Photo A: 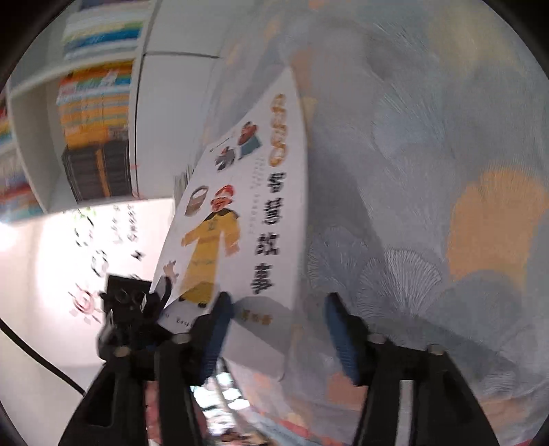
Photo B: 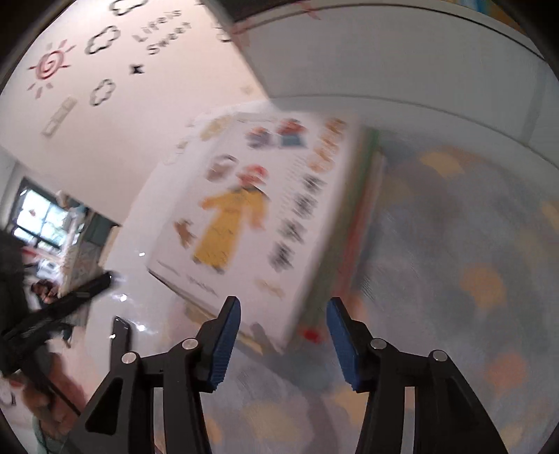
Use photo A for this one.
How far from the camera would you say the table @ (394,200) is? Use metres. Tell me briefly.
Around 0.101m.

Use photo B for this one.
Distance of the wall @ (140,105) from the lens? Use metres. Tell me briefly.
0.912m from the camera.

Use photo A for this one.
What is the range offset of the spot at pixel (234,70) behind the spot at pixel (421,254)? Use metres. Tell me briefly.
Close to 0.167m.

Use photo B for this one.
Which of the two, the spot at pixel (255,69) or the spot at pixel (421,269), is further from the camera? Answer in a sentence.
The spot at pixel (255,69) is farther.

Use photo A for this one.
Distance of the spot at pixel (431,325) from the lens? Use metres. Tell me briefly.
0.083m.

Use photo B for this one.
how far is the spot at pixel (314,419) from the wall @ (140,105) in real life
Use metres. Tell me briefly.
roughly 1.531m

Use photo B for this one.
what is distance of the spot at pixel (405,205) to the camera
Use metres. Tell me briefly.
Looks like 0.125m.

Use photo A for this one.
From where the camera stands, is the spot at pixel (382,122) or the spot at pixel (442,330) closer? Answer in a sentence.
The spot at pixel (442,330) is closest.

